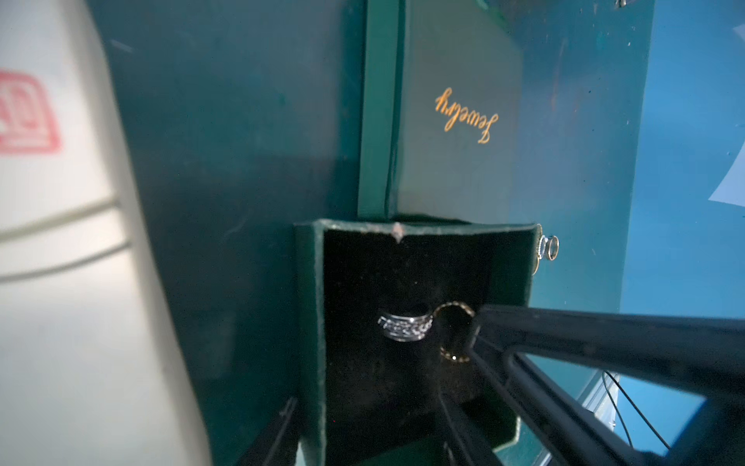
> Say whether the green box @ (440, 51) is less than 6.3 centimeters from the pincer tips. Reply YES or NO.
NO
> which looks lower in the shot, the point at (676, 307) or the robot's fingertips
the robot's fingertips
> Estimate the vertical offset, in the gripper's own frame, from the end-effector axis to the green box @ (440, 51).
up by 10.4 centimeters
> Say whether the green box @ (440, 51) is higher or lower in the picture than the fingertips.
higher
